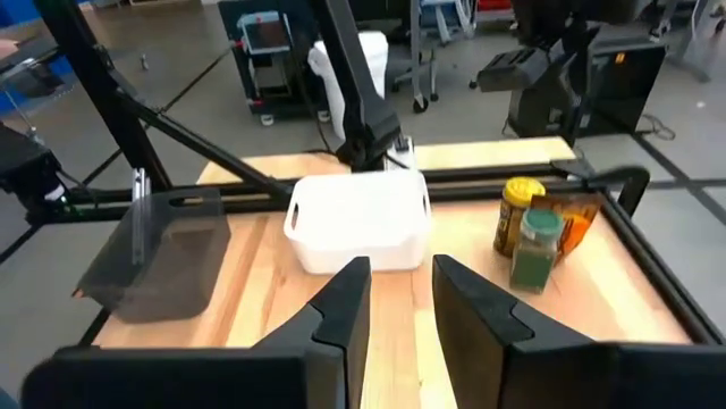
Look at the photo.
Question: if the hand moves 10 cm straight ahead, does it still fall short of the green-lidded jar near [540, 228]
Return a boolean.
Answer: True

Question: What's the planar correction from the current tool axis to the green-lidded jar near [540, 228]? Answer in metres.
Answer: Right by 0.185 m / down by 0.113 m

